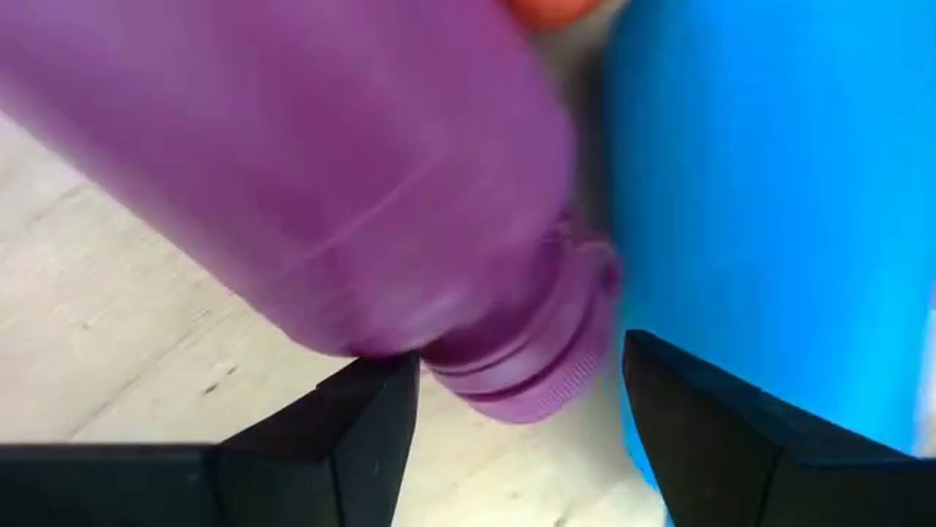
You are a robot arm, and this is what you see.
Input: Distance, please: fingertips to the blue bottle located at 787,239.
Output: approximately 8.1 centimeters
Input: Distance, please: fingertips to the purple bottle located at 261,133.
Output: approximately 6.9 centimeters
